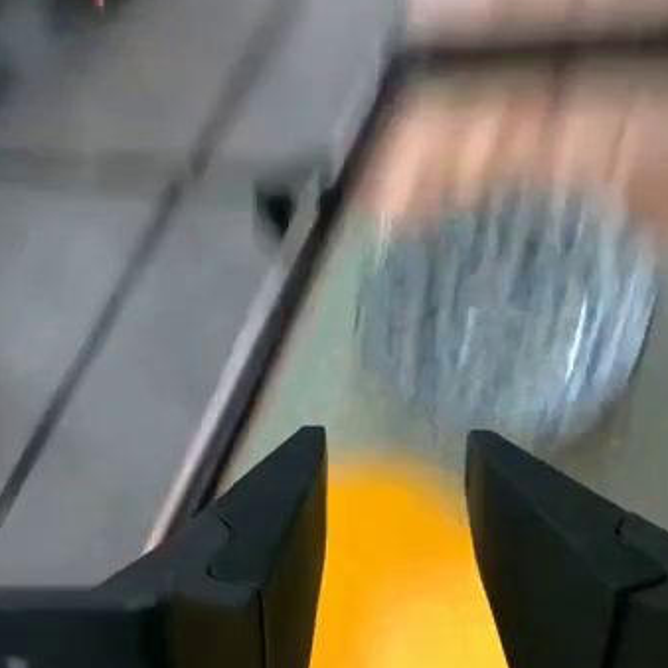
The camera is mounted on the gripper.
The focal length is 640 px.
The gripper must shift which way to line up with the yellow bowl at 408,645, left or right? right
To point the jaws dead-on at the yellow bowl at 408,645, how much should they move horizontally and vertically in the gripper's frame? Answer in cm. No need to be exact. right by 1 / down by 14
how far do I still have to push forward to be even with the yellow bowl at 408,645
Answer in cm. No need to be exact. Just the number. 10
